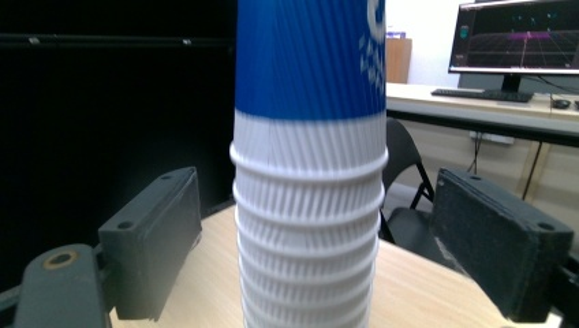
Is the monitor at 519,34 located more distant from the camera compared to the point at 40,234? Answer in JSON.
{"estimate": true}
